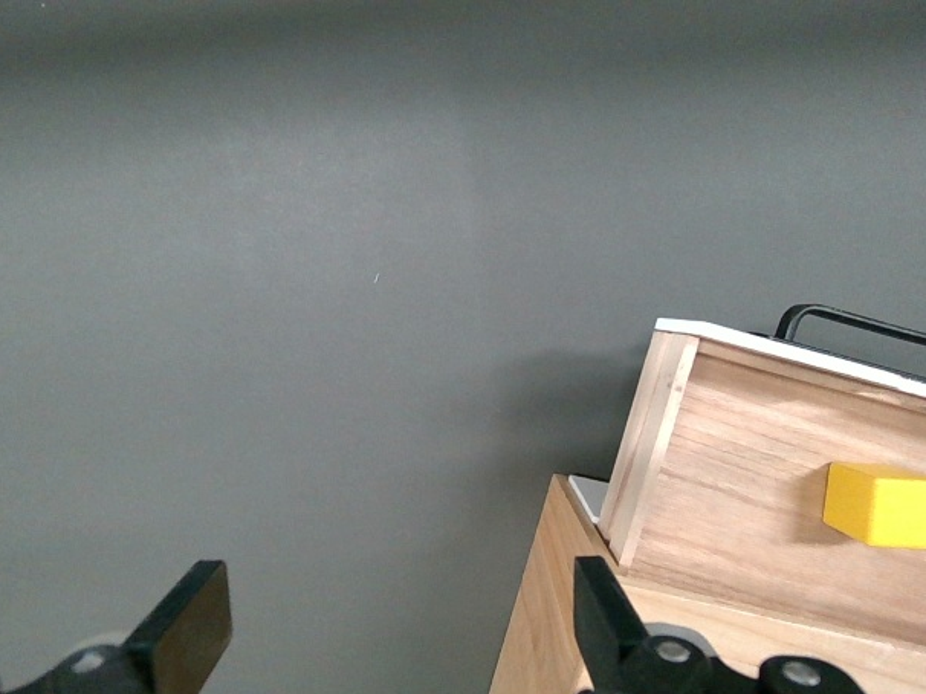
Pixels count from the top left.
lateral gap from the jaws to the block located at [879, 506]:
right by 12.0 inches
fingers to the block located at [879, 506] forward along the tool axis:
8.9 inches
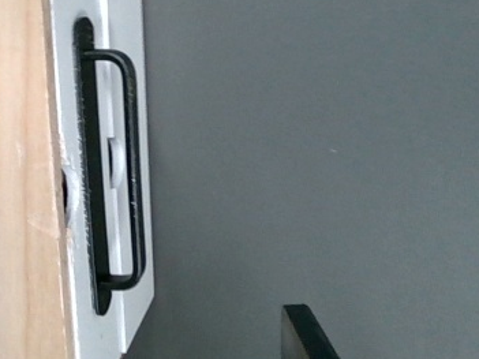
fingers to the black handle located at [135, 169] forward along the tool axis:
8.0 inches
